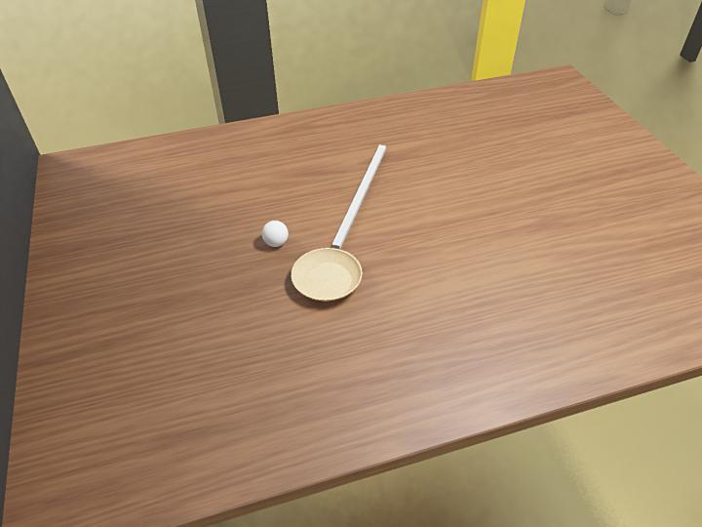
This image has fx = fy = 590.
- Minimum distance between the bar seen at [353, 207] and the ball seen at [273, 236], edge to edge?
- 0.07 meters.
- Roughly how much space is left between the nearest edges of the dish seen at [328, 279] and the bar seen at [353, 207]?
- 0.02 meters.
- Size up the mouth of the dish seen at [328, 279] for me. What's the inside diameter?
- 0.11 meters.
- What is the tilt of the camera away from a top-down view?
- 44 degrees.
